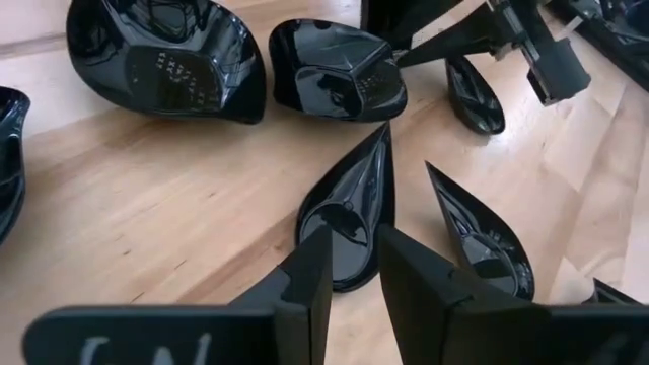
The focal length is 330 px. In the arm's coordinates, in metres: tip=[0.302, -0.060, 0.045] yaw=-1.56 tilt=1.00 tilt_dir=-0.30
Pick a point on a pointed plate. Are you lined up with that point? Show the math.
Pointed plate: at (488, 244)
Where the gripper would land if it went straight down: (299, 286)
Offset right in the picture ≈ 0.106 m
Offset up in the picture ≈ 0.030 m
Picture right, in the arm's axes = (cos(yaw), sin(yaw)) = (cos(-1.56), sin(-1.56)) = (0.011, -1.000)
Picture up, in the arm's axes = (-sin(yaw), cos(yaw)) = (1.000, 0.011)
Move = offset right × picture right + offset up × picture up = 0.106 × (0.011, -1.000) + 0.030 × (1.000, 0.011) = (0.031, -0.106) m
New position = tip + move = (0.302, -0.060) + (0.031, -0.106) = (0.333, -0.166) m
Length of the move = √(0.031² + (-0.106)²) = 0.110 m
Lined up (within 0.02 m)? 0.110 ≥ 0.02, so no
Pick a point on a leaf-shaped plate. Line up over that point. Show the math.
Leaf-shaped plate: at (339, 81)
Where the gripper would land if it went straight down: (299, 286)
Offset right in the picture ≈ 0.010 m
Offset up in the picture ≈ 0.119 m
Picture right, in the arm's axes = (cos(yaw), sin(yaw)) = (cos(-1.56), sin(-1.56)) = (0.011, -1.000)
Picture up, in the arm's axes = (-sin(yaw), cos(yaw)) = (1.000, 0.011)
Move = offset right × picture right + offset up × picture up = 0.010 × (0.011, -1.000) + 0.119 × (1.000, 0.011) = (0.119, -0.009) m
New position = tip + move = (0.302, -0.060) + (0.119, -0.009) = (0.421, -0.069) m
Length of the move = √(0.119² + (-0.009)²) = 0.119 m
Already lined up (within 0.02 m)? 0.119 ≥ 0.02, so no
